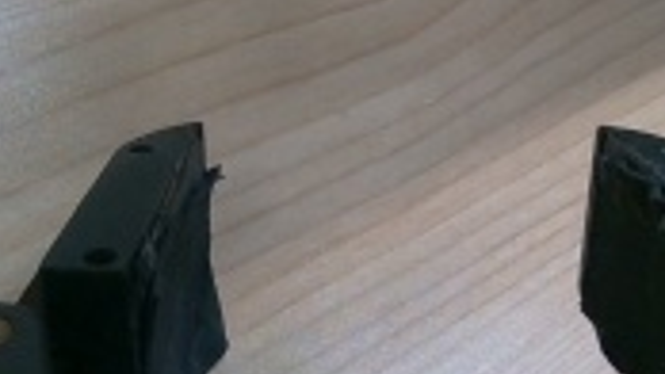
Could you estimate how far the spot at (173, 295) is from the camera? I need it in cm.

8.4 cm

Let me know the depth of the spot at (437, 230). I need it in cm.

16.1 cm

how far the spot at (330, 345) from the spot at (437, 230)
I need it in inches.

1.2 in

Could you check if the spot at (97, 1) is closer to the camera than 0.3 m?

yes

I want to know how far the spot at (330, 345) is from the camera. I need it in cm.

14.9 cm

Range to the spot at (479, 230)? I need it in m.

0.166 m

